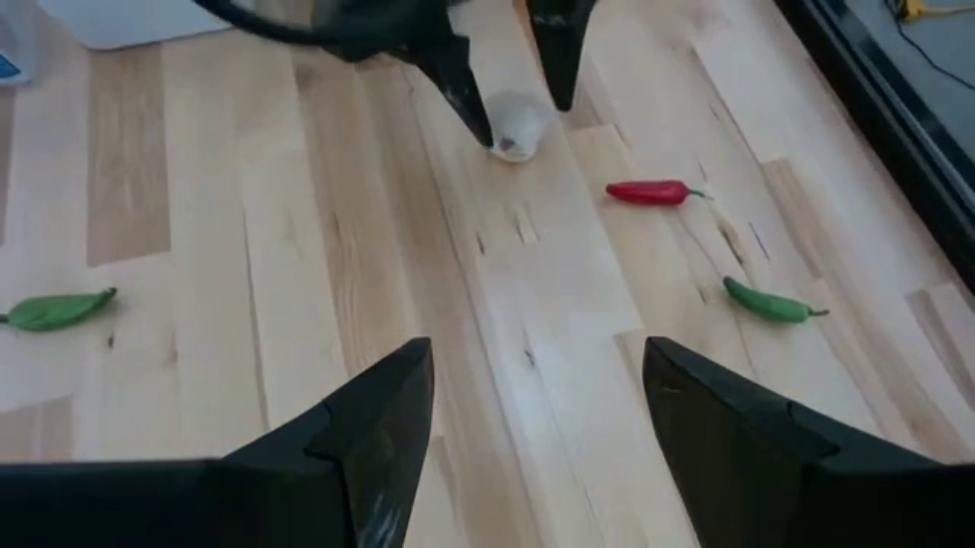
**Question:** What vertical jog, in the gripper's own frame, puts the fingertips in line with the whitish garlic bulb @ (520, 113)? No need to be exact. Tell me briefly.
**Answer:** Move the gripper 4 cm up.

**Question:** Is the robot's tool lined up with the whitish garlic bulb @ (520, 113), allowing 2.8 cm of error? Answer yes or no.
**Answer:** No.

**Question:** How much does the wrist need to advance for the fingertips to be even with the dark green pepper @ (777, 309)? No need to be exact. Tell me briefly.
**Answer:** Something like 17 cm.

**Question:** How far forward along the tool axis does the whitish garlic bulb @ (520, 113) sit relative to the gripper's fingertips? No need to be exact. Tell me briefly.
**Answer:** Roughly 25 cm.

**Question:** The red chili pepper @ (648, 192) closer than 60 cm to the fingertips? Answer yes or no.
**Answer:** Yes.

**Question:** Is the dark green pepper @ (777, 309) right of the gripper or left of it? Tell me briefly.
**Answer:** right

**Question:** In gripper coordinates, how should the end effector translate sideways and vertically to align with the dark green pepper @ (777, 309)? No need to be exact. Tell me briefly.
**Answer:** Go 16 cm right and 7 cm down.

